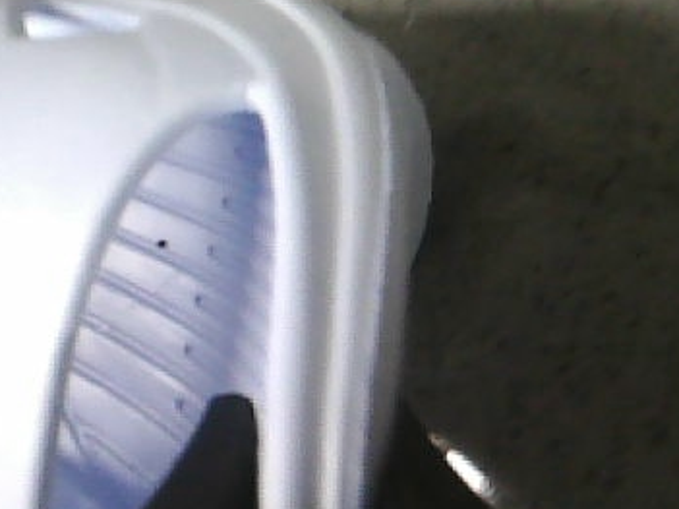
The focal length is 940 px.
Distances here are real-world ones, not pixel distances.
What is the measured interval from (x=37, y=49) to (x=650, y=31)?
0.404 ft

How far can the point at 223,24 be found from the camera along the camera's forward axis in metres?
0.136

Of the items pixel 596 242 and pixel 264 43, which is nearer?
pixel 264 43

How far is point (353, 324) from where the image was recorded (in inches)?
3.81

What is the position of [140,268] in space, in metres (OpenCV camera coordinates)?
(-0.040, 0.003, 0.190)

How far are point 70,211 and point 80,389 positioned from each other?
60 millimetres

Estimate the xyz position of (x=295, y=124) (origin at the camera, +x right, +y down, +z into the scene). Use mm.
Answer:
(-5, -15, 108)

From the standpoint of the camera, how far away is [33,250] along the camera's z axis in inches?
5.47

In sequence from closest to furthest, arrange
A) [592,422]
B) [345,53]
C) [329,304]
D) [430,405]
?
1. [329,304]
2. [345,53]
3. [592,422]
4. [430,405]

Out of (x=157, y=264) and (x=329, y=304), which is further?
(x=157, y=264)

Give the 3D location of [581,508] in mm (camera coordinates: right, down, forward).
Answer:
(46, 48, 185)

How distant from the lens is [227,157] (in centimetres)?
18.4

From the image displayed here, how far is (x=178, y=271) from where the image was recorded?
0.616ft

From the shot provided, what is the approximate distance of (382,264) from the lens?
10.0cm

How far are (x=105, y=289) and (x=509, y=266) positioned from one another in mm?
87

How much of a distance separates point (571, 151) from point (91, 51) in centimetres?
10.7

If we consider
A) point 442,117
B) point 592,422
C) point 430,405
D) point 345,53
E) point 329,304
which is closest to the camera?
point 329,304

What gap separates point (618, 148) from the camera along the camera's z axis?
0.197 metres

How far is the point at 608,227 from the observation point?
0.638 feet

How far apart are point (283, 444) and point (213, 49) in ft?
0.214

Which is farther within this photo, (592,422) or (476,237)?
(476,237)

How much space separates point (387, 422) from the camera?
10.1cm

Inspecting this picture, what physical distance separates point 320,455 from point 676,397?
0.105 meters
